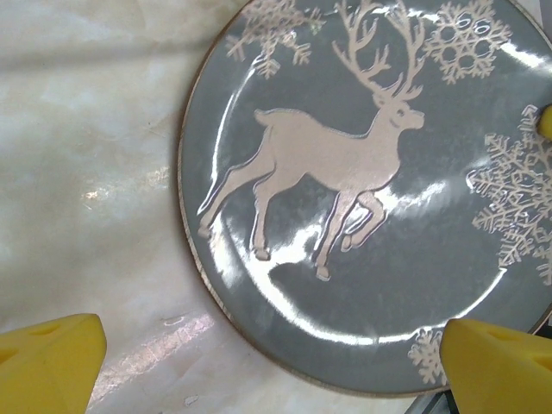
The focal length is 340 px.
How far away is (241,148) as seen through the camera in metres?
0.158

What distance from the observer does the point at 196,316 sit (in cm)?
15.6

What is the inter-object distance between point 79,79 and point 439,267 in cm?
18.8

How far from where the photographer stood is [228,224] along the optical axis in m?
0.157

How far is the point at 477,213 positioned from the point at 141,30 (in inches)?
7.36

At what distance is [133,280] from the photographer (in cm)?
14.0

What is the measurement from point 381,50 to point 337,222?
8.9 centimetres

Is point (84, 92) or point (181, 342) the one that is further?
point (181, 342)

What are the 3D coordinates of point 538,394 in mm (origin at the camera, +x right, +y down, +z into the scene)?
(49, 34, 62)

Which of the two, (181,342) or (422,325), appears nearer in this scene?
(181,342)

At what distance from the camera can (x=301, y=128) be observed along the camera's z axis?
0.165m

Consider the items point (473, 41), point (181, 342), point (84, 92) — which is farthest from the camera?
point (473, 41)

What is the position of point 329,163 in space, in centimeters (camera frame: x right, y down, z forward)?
(2.9, -2.3, 16.8)

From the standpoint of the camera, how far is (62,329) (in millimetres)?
80

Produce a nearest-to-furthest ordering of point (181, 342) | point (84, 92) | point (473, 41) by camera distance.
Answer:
point (84, 92)
point (181, 342)
point (473, 41)

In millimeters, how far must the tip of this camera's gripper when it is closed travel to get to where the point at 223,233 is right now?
70

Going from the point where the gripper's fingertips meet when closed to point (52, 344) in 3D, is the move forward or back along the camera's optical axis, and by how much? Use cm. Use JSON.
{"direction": "back", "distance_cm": 2.0}

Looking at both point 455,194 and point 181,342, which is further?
point 455,194

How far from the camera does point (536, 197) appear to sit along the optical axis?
0.596ft

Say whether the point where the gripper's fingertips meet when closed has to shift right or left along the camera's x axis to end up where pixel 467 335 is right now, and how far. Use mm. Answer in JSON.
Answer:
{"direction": "right", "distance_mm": 48}

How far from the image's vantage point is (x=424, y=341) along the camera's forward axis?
0.579ft

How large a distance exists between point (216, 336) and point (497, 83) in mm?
194

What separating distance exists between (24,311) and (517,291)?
0.228m

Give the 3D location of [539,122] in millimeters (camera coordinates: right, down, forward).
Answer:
(144, -47, 179)

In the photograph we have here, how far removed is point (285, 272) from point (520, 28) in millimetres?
172

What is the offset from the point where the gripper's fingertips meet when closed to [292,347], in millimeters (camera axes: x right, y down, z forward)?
(10, 33, 71)

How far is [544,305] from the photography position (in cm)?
17.4
